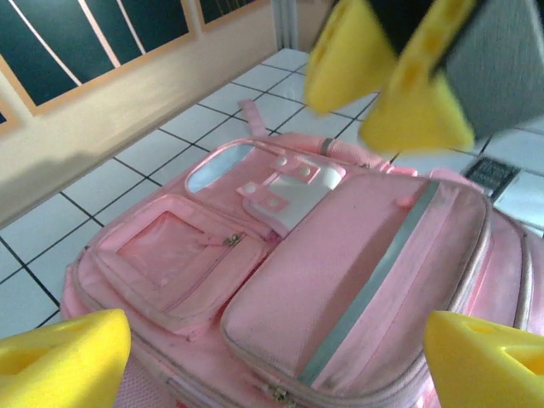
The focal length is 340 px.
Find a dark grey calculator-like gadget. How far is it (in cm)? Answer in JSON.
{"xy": [489, 172], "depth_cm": 45.3}
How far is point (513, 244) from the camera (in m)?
0.266
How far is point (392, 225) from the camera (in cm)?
29.8
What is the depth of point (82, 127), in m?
0.550
